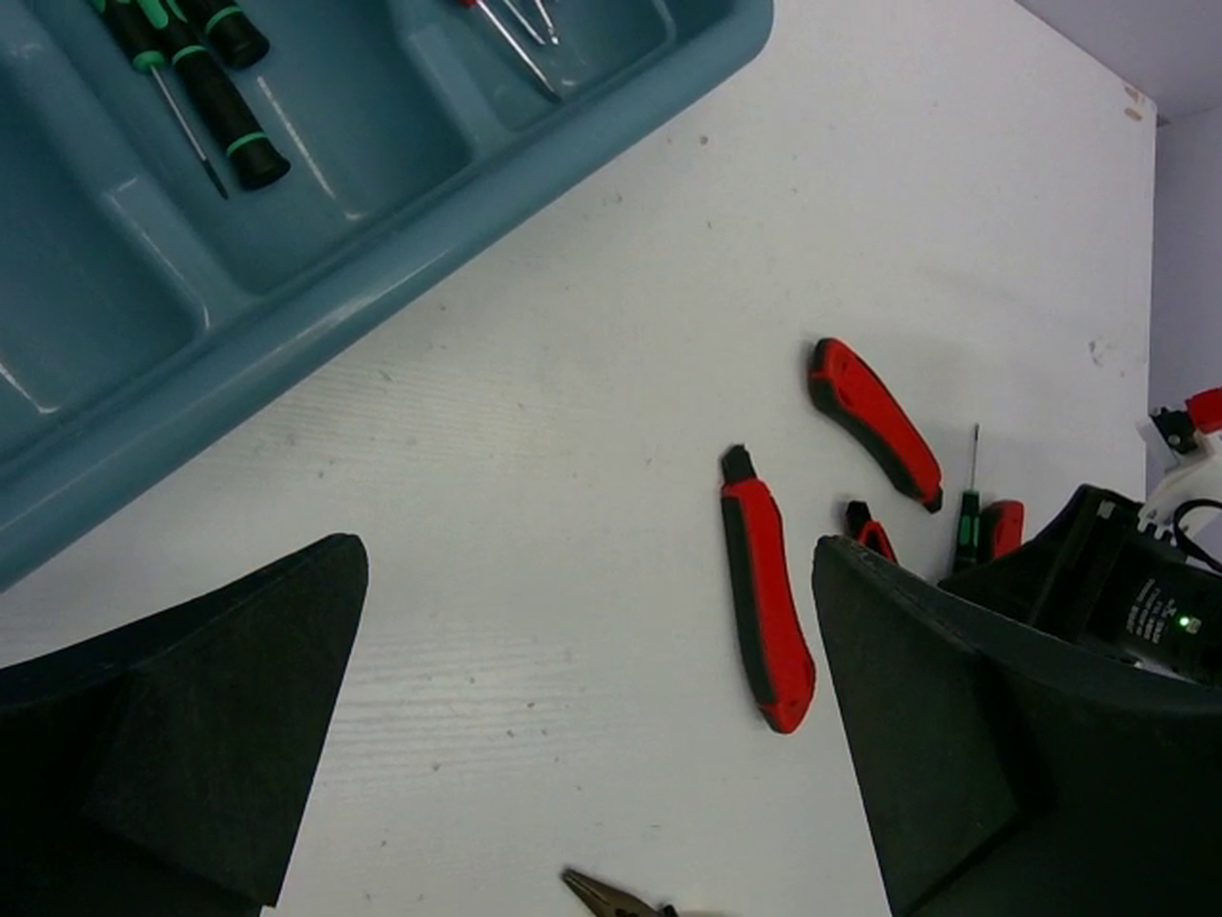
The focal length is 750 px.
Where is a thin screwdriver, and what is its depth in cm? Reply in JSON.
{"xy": [524, 58], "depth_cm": 34.1}
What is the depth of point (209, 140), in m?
0.274
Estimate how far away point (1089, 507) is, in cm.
40.6
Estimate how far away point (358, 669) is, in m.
0.310
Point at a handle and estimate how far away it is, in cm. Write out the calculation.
Position in the image: (846, 390)
Endpoints: (861, 444), (901, 405)
Span in the image = sqrt((901 - 861)**2 + (444 - 405)**2) = 56 px
Real span ~ 3.4 cm
Depth = focal length * real span / span in the image = 750 * 3.4 / 56 = 45.5 cm
